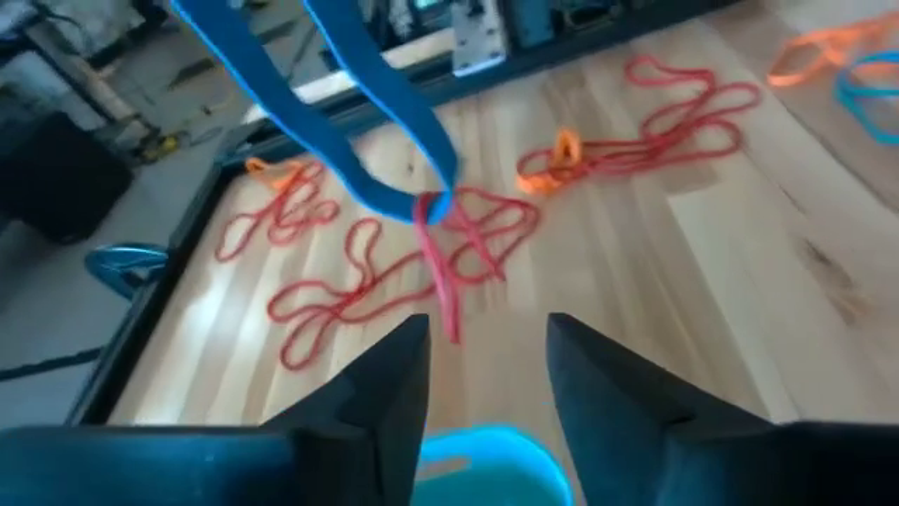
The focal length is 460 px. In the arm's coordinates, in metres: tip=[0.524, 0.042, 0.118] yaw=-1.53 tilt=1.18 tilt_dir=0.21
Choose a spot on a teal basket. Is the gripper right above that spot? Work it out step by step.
Teal basket: pixel (510, 475)
Going straight down, the gripper lands at: (591, 498)
Offset right in the picture ≈ -0.024 m
Offset up in the picture ≈ 0.001 m
Picture right, in the arm's axes = (cos(yaw), sin(yaw)) = (cos(-1.53), sin(-1.53)) = (0.041, -0.999)
Picture up, in the arm's axes = (-sin(yaw), cos(yaw)) = (0.999, 0.041)
Move = offset right · picture right + offset up · picture up = -0.024 · (0.041, -0.999) + 0.001 · (0.999, 0.041) = (0.000, 0.024) m
Goal = tip + move = (0.524, 0.042) + (0.000, 0.024) = (0.524, 0.066) m
Distance to move = √(0.000² + 0.024²) = 0.024 m
Lined up (within 0.02 m)? 0.024 ≥ 0.02, so no
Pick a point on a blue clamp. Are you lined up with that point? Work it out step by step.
Blue clamp: pixel (222, 30)
Going straight down, the gripper lands at: (591, 498)
Offset right in the picture ≈ -0.057 m
Offset up in the picture ≈ 0.080 m
Picture right, in the arm's axes = (cos(yaw), sin(yaw)) = (cos(-1.53), sin(-1.53)) = (0.041, -0.999)
Picture up, in the arm's axes = (-sin(yaw), cos(yaw)) = (0.999, 0.041)
Move = offset right · picture right + offset up · picture up = -0.057 · (0.041, -0.999) + 0.080 · (0.999, 0.041) = (0.078, 0.060) m
Goal = tip + move = (0.524, 0.042) + (0.078, 0.060) = (0.602, 0.102) m
Distance to move = √(0.078² + 0.060²) = 0.098 m
Lined up (within 0.02 m)? 0.098 ≥ 0.02, so no
